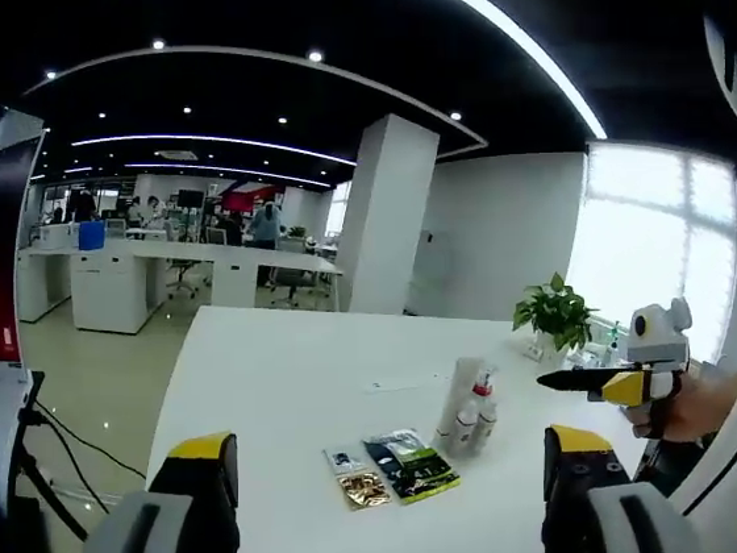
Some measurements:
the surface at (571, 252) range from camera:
2.1 m
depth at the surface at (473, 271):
3.1 m
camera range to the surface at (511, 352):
1.0 m
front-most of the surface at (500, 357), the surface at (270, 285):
the surface at (500, 357)
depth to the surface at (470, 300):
3.1 m
